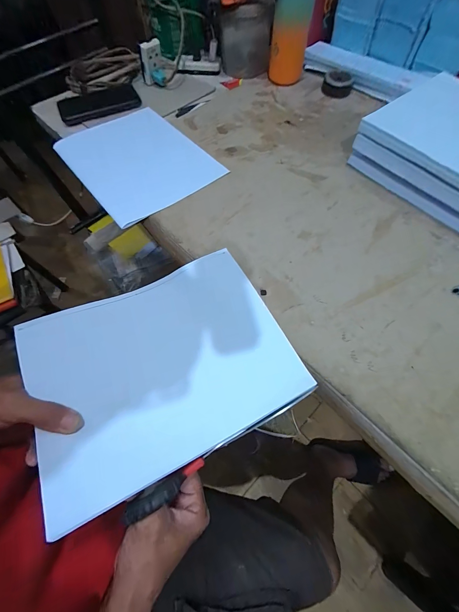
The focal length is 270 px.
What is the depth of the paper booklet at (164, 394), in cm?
30.3
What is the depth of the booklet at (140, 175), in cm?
48.8
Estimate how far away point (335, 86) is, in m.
0.558
